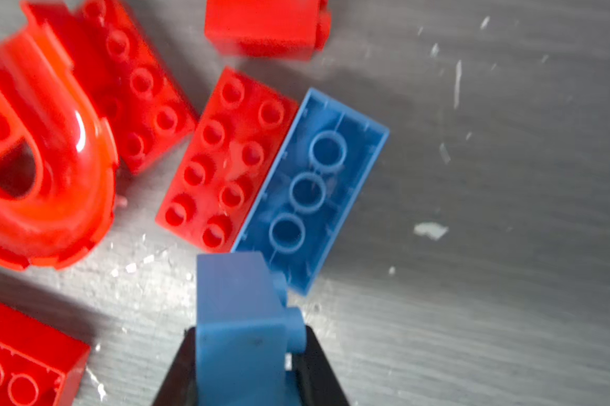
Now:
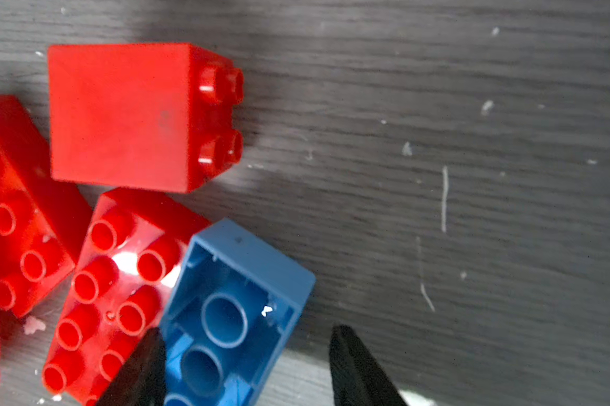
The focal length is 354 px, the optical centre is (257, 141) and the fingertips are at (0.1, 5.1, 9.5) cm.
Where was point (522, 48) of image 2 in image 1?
out of view
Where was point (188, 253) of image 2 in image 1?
[303, 104]
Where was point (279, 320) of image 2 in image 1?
[372, 143]
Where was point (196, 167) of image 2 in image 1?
[319, 29]
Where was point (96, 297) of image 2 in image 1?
[221, 143]
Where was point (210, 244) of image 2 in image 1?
[318, 93]
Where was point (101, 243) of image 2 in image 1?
[229, 97]
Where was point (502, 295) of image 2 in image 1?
[492, 148]
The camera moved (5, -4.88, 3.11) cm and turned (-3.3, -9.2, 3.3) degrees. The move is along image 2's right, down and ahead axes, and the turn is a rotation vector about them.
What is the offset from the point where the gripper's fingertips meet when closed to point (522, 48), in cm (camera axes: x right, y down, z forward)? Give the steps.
Same point in image 1: out of view, so can't triangulate
Depth ≈ 8.5 cm
Right of the camera = (x − centre x) × depth / focal length = (522 − 257) × 8.5 / 354 = 6.4 cm
Down from the camera = (y − centre y) × depth / focal length = (48 − 141) × 8.5 / 354 = -2.2 cm
From the fingertips = (right, down, depth) − fingertips = (6.4, -2.2, 8.5) − (0.1, 5.1, 9.5) = (6.3, -7.3, -1.0) cm
If I closed now, would that point be between the fingertips? no
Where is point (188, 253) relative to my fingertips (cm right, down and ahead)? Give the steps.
Same point in image 1: (303, 104)
Lens distortion: small
With the camera's turn undone = (303, 104) rotated by (3.3, 9.2, -3.3) degrees = (360, 77)
Shift in y = 77 − 253 = -176 px
Pixels from centre = 77 − 141 = -64 px
Depth = (focal length × move down − pixels from centre × move ahead) / shift = (354 × (-4.88) − (-64) × 3.11) / (-176) = (-1727.52 − (-199.04)) / (-176) = -1528.48 / (-176) = 8.7 cm
Right of the camera = (x − centre x) × depth / focal length = (188 − 257) × 8.7 / 354 = -1.7 cm
Down from the camera = (y − centre y) × depth / focal length = (253 − 141) × 8.7 / 354 = 2.8 cm
From the fingertips = (right, down, depth) − fingertips = (-1.7, 2.8, 8.7) − (0.1, 5.1, 9.5) = (-1.8, -2.3, -0.8) cm
If I closed now, would that point be between the fingertips? no
